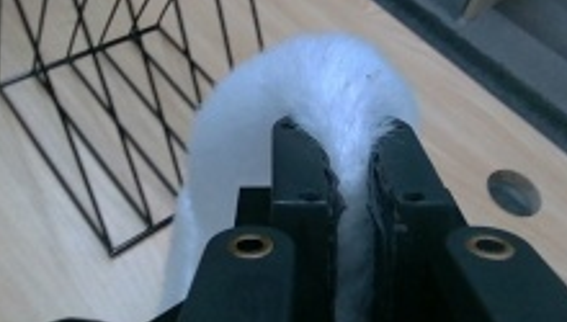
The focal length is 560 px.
Q: If I'm looking through this camera, how far away is the point at [52, 173], in mm? No need to be exact. Format: JSON
A: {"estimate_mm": 427}
Q: How far is the point at [341, 176] located from the point at [52, 173], in mm? No need to be exact. Format: JSON
A: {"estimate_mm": 376}
Q: How far back from the lens is the point at [483, 135], in mm? No need to be exact. Format: JSON
A: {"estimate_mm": 524}
Q: Looking at this photo, what's the depth of the point at [411, 57], in mm? No need to be exact. Format: JSON
A: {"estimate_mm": 573}
Q: Guess how far the point at [341, 176] is from the lens. Use mm. No need to be exact. Format: JSON
A: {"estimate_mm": 100}
